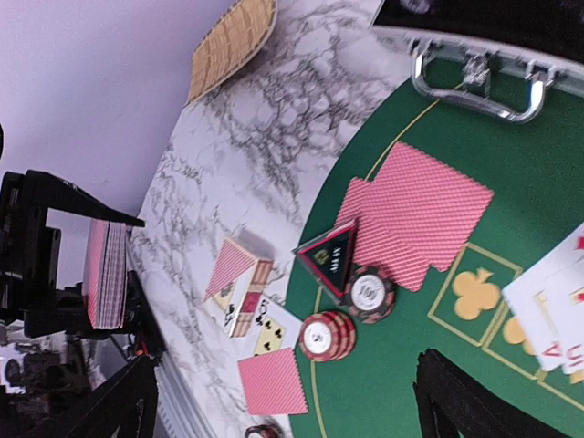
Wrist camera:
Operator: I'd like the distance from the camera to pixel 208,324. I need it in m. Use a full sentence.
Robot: In camera coordinates, pixel 208,324 has a depth of 0.363 m.
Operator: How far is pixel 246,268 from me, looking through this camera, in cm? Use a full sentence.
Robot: Seen from the camera, pixel 246,268 lies at a depth of 30.0 cm.
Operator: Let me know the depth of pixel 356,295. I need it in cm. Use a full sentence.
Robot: From where the picture was taken, pixel 356,295 is about 22.7 cm away.
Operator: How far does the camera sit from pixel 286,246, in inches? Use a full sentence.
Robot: Pixel 286,246 appears at a camera distance of 11.7 in.
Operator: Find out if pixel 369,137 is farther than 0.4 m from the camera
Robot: No
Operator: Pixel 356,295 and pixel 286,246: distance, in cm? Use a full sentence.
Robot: The real-world distance between pixel 356,295 and pixel 286,246 is approximately 9.3 cm.
